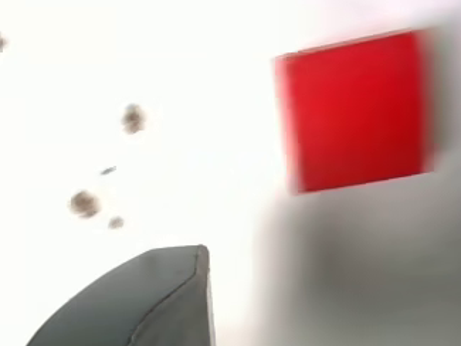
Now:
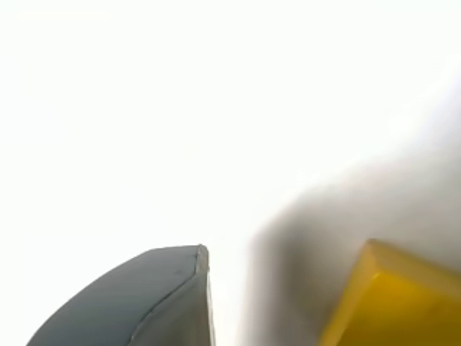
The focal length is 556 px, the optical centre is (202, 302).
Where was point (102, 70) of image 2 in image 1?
out of view
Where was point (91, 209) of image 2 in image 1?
out of view
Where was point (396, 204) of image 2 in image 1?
out of view
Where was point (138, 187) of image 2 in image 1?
out of view
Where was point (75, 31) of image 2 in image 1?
out of view
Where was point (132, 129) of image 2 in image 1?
out of view
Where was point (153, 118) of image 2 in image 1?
out of view
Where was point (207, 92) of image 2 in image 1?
out of view
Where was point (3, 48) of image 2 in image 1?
out of view
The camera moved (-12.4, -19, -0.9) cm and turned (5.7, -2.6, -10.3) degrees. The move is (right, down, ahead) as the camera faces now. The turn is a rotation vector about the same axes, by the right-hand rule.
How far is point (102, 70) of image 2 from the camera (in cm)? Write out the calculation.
In image 1: out of view, so can't triangulate
Estimated depth ~ 18.6 cm
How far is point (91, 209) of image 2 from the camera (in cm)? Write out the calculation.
In image 1: out of view, so can't triangulate
Estimated depth ~ 20.3 cm
